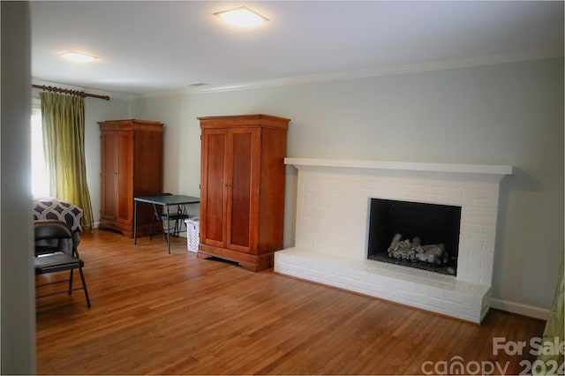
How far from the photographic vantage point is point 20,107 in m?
0.82

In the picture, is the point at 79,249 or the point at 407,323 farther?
the point at 79,249

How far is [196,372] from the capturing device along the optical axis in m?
2.40

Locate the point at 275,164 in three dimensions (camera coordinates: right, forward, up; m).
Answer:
(-0.08, 4.71, 0.28)

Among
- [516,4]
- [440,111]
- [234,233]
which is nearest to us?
[516,4]

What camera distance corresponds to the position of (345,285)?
13.1 feet

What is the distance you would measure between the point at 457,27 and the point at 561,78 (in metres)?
1.16

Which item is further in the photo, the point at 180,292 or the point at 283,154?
the point at 283,154

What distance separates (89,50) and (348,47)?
8.17ft

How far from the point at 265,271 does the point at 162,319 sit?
161cm

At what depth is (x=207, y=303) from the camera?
354cm

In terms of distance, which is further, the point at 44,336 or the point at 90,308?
the point at 90,308

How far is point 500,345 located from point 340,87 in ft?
9.68

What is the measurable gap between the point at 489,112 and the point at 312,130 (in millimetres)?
1899

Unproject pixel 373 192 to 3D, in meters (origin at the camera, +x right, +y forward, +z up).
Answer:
(0.96, 4.13, -0.05)

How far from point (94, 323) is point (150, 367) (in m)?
0.87

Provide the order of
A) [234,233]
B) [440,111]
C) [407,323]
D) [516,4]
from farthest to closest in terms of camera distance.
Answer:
1. [234,233]
2. [440,111]
3. [407,323]
4. [516,4]

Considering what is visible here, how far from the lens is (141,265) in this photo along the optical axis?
464 cm

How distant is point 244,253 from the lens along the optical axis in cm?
463

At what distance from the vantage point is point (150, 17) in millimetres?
2811

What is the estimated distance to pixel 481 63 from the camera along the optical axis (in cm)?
359

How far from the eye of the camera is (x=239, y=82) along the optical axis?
5.25 m

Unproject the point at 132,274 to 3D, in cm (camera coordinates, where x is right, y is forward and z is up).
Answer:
(-164, 429, -94)
